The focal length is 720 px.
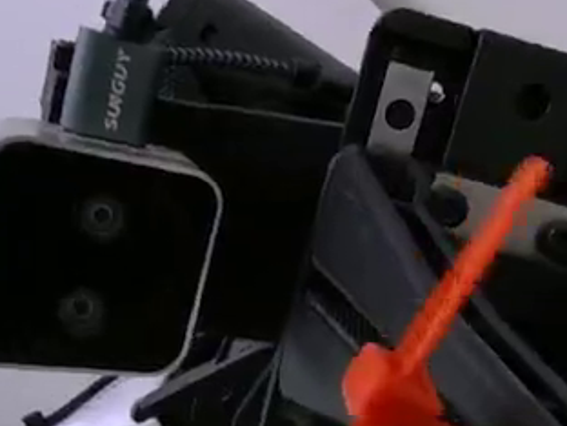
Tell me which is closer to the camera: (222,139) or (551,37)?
(222,139)

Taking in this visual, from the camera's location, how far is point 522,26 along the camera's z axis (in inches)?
28.42

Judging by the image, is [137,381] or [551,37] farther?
[551,37]

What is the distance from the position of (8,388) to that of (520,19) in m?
0.677

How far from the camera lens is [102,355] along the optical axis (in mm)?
131

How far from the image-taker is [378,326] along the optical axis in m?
0.105

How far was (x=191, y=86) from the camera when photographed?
0.201 meters

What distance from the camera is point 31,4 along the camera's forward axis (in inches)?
31.83

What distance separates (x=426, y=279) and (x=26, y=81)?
0.786 metres

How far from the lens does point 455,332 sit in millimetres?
88

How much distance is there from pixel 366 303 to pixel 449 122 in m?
0.047

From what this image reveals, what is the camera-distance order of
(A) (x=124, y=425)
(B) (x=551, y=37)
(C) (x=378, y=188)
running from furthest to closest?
1. (B) (x=551, y=37)
2. (A) (x=124, y=425)
3. (C) (x=378, y=188)

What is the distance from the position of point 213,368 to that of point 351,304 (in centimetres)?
12.2

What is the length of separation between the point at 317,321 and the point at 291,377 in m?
0.013

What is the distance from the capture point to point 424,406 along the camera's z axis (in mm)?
74

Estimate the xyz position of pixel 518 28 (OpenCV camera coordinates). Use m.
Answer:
(0.244, -0.191, 0.730)

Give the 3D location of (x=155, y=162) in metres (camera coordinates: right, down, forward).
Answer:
(-0.022, -0.009, 0.128)

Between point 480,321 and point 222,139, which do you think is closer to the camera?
point 480,321

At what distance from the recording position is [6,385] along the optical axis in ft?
2.643

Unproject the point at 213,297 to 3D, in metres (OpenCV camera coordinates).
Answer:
(-0.014, 0.017, 0.146)

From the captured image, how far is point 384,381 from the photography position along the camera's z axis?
73 millimetres

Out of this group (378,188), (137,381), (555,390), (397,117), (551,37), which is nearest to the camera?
(555,390)

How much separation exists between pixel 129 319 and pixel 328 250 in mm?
38
